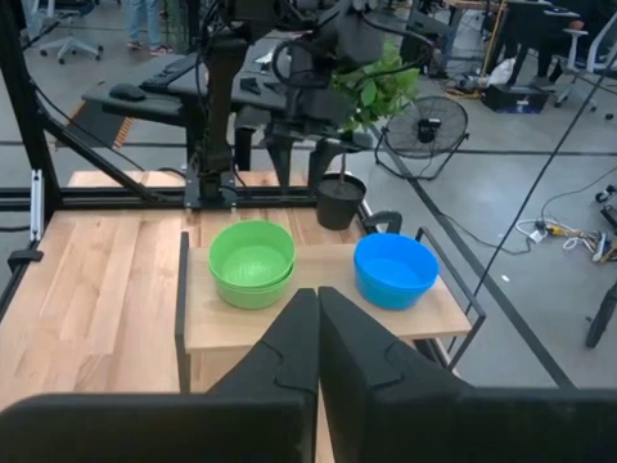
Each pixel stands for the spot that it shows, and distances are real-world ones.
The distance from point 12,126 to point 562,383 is 363 centimeters.
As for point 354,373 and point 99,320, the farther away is point 99,320.
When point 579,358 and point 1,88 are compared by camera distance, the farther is point 1,88.
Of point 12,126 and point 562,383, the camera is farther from point 12,126.
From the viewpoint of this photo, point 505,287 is 218 centimeters away.
